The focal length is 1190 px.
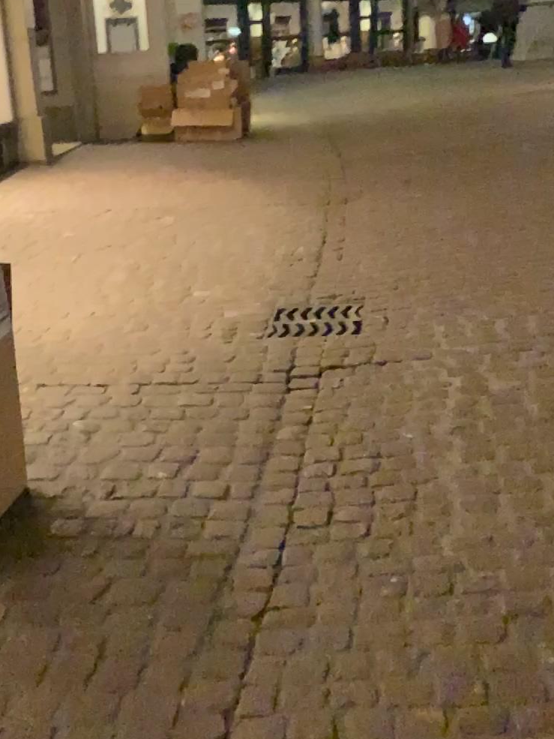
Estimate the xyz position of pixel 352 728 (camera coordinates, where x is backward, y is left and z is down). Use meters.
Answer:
(-2.14, -0.14, 0.64)

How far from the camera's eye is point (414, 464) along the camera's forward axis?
127 inches

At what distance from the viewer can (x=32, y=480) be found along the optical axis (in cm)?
329

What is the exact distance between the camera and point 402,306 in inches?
183

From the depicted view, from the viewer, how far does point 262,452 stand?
340 cm

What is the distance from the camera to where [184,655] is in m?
2.43

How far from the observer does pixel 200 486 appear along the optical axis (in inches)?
126

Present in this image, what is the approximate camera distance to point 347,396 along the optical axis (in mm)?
3760

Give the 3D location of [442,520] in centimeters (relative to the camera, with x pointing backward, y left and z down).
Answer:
(-289, -40, 37)

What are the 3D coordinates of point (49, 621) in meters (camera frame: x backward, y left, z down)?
(-2.58, 0.49, 0.55)

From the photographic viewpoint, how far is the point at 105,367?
415cm

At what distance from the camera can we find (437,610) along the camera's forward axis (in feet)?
8.17
